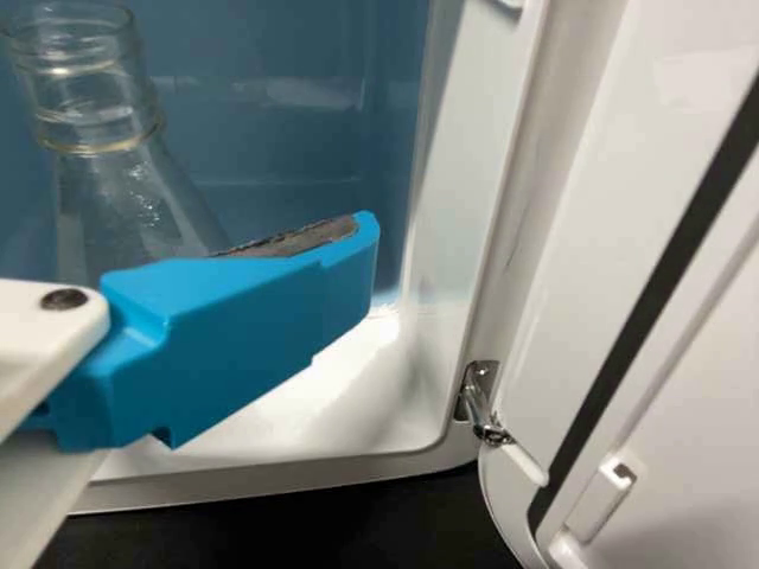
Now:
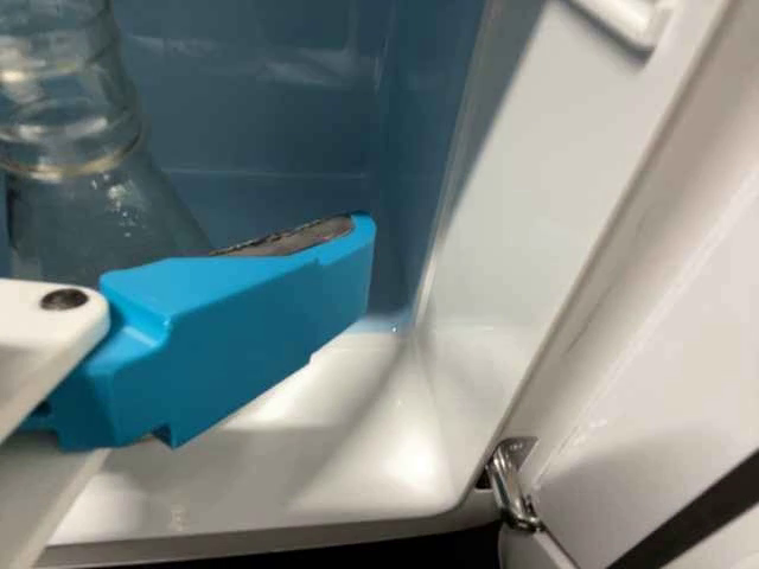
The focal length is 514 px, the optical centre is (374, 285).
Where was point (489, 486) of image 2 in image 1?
[466, 416]
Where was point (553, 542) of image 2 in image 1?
[517, 447]
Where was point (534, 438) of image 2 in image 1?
[495, 361]
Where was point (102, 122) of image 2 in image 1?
[126, 110]
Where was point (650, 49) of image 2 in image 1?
[519, 9]
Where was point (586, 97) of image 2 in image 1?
[492, 56]
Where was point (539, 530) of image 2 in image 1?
[505, 440]
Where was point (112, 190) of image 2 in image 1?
[134, 169]
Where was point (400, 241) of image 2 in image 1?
[386, 229]
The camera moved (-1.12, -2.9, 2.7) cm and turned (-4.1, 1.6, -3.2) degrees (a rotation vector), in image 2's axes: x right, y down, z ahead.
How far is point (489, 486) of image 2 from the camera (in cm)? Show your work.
Match in image 1: (466, 416)
Lens distortion: small
Without the rotation = (466, 416) rotated by (4.1, -1.6, 3.2) degrees = (444, 381)
Shift in y = 381 − 486 = -105 px
Pixels from centre = 381 − 285 = 96 px
Depth = (focal length × move down − pixels from centre × move ahead) ÷ shift = (514 × (-2.9) − 96 × 2.7) ÷ (-105) = (-1490.6 − 259.2) ÷ (-105) = -1749.8 ÷ (-105) = 16.7 cm
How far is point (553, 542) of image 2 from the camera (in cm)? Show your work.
Match in image 1: (517, 447)
Lens distortion: small
Without the rotation = (517, 447) rotated by (4.1, -1.6, 3.2) degrees = (491, 413)
Shift in y = 413 − 542 = -129 px
Pixels from centre = 413 − 285 = 128 px
Depth = (focal length × move down − pixels from centre × move ahead) ÷ shift = (514 × (-2.9) − 128 × 2.7) ÷ (-129) = (-1490.6 − 345.6) ÷ (-129) = -1836.2 ÷ (-129) = 14.2 cm
